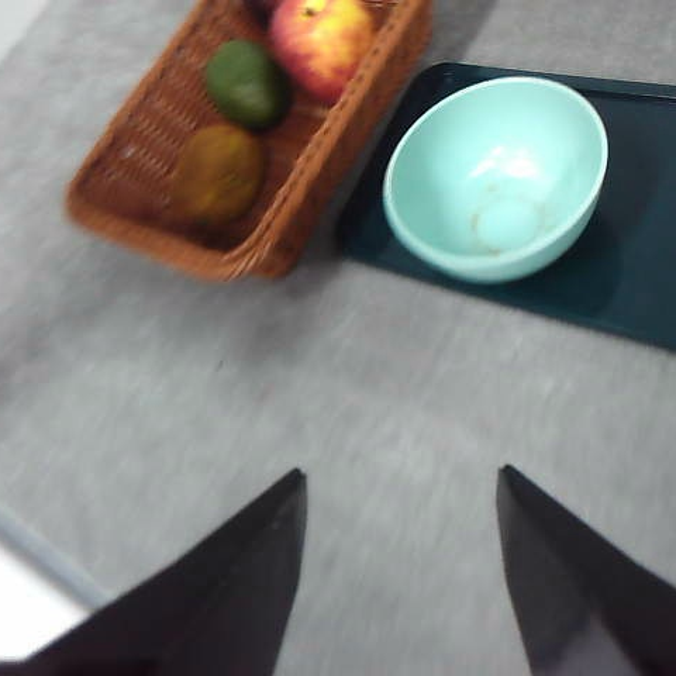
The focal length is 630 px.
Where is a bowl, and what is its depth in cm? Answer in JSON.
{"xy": [496, 175], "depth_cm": 39.6}
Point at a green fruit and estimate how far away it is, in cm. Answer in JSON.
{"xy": [248, 83], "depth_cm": 45.3}
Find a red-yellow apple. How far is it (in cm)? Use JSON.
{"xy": [318, 37], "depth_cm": 41.8}
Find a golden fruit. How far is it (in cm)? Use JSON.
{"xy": [216, 172], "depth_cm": 44.1}
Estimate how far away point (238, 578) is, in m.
0.085
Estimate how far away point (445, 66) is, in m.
0.462
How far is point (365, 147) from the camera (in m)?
0.462
